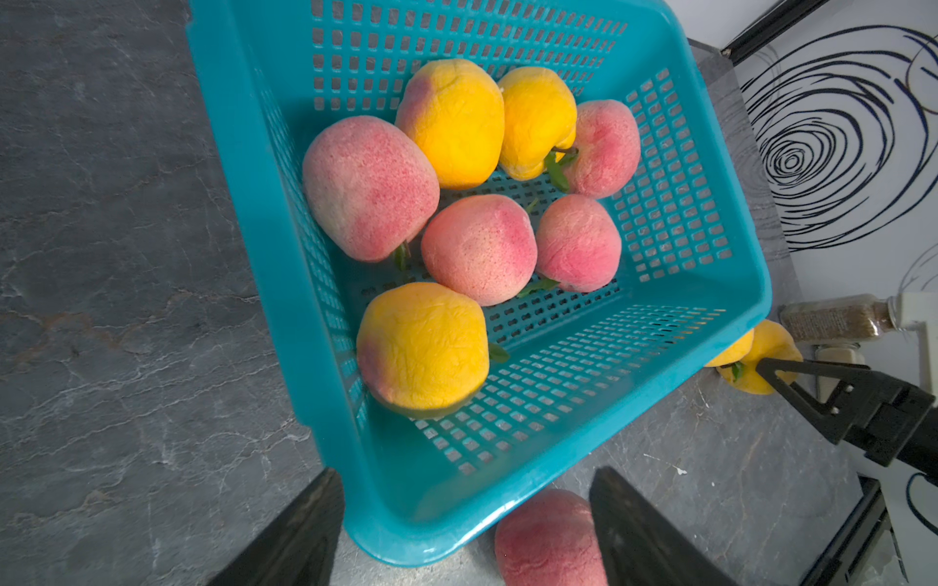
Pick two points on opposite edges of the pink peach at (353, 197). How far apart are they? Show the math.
Actual size ≈ 6.4 cm
Endpoints: (322, 228), (412, 142)
Size in the image = √((412 − 322)² + (228 − 142)²) = 124 px
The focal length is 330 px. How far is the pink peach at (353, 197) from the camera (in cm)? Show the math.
Distance from the camera = focal length × actual size ÷ size in the image = 330 × 6.4 ÷ 124 = 17.0 cm
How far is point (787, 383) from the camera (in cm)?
33.2
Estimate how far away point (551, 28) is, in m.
0.242
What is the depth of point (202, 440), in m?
0.178
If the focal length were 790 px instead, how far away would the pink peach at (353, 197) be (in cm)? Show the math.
Distance from the camera = focal length × actual size ÷ size in the image = 790 × 6.4 ÷ 124 = 40.8 cm
